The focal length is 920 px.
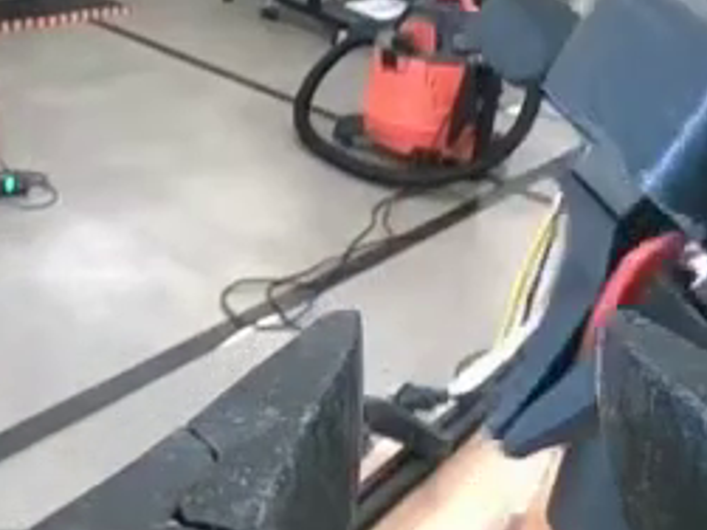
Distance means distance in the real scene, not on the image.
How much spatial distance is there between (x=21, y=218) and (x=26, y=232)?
0.331ft

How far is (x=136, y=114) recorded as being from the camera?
3.479m

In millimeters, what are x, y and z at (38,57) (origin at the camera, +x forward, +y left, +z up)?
(3932, 1354, 896)

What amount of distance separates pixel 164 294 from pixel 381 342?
57.9 cm

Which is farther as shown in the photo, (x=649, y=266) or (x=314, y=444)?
(x=649, y=266)

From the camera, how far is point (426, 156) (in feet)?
10.523

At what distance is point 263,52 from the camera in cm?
427.3

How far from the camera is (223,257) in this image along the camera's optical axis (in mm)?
2621

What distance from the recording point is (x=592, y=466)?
0.513 meters

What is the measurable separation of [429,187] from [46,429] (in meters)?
1.650

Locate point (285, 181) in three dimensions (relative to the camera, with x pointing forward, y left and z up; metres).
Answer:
(3.103, 0.226, 0.286)

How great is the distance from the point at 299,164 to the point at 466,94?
63.4 cm

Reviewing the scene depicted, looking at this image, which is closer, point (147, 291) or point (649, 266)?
point (649, 266)

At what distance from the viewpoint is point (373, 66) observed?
3221mm

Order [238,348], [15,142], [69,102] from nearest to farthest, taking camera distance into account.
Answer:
[238,348] → [15,142] → [69,102]

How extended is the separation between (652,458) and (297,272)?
8.195ft

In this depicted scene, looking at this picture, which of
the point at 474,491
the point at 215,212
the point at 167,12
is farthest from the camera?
the point at 167,12

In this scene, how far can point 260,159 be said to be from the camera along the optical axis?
3249mm

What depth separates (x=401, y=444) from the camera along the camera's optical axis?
2.045 ft

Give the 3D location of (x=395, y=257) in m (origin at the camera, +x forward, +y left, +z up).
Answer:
(2.723, -0.128, 0.025)

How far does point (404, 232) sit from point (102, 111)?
1.356 metres

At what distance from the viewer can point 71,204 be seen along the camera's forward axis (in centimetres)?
280.4
